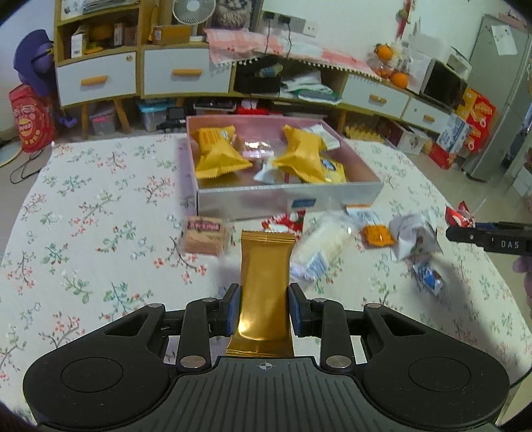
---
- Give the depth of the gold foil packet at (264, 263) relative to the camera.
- ~15.4 centimeters.
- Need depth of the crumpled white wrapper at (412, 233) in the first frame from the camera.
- ~27.8 centimeters.
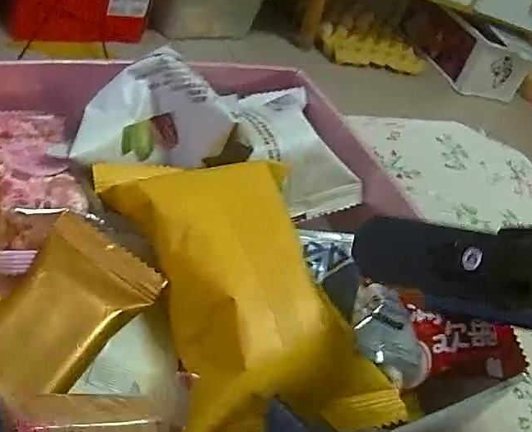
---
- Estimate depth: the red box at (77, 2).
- ~91.7 centimeters.
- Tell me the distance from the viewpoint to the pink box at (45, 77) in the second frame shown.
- ~25.3 centimeters.
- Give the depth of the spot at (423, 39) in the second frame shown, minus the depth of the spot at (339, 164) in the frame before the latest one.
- 116.2 centimeters.
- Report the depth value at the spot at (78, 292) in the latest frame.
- ~17.9 centimeters.
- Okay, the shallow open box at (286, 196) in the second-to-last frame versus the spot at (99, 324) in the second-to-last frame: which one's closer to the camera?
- The spot at (99, 324) in the second-to-last frame.
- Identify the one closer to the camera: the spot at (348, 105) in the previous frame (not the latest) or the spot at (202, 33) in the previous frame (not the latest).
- The spot at (202, 33) in the previous frame (not the latest).
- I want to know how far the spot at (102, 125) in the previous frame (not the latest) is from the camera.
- ~87.9 centimeters.
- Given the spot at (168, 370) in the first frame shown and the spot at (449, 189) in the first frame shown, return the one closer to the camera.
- The spot at (168, 370) in the first frame shown.
